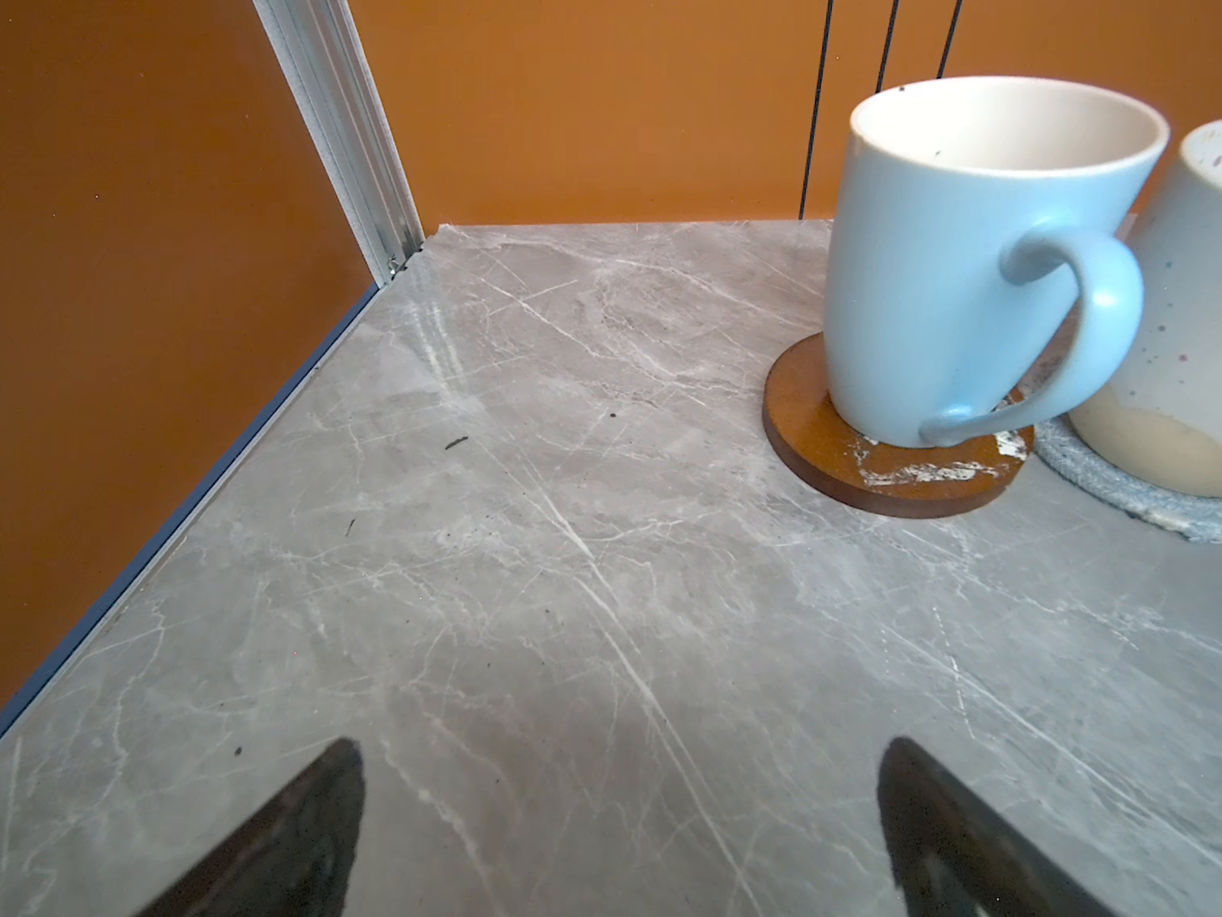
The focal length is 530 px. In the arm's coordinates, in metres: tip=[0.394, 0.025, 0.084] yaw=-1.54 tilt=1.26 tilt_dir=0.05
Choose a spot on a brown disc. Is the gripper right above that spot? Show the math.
Brown disc: at (810, 429)
Spot straight below the gripper: (639, 872)
Gap right in the image ≈ 0.080 m
Gap up in the image ≈ 0.142 m
Image right, in the arm's axes = (cos(yaw), sin(yaw)) = (cos(-1.54), sin(-1.54)) = (0.031, -1.000)
Image up, in the arm's axes = (-sin(yaw), cos(yaw)) = (1.000, 0.031)
Move = gap right × image right + gap up × image up = 0.080 × (0.031, -1.000) + 0.142 × (1.000, 0.031) = (0.144, -0.076) m
Goal = tip + move = (0.394, 0.025) + (0.144, -0.076) = (0.538, -0.051) m
Distance to move = √(0.144² + (-0.076)²) = 0.163 m
Lined up (within 0.02 m)? 0.163 ≥ 0.02, so no
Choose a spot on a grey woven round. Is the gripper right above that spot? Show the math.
Grey woven round: at (1199, 510)
Spot straight below the gripper: (639, 872)
Gap right in the image ≈ 0.209 m
Gap up in the image ≈ 0.095 m
Image right, in the arm's axes = (cos(yaw), sin(yaw)) = (cos(-1.54), sin(-1.54)) = (0.031, -1.000)
Image up, in the arm's axes = (-sin(yaw), cos(yaw)) = (1.000, 0.031)
Move = gap right × image right + gap up × image up = 0.209 × (0.031, -1.000) + 0.095 × (1.000, 0.031) = (0.101, -0.206) m
Goal = tip + move = (0.394, 0.025) + (0.101, -0.206) = (0.495, -0.181) m
Distance to move = √(0.101² + (-0.206)²) = 0.229 m
Lined up (within 0.02 m)? 0.229 ≥ 0.02, so no
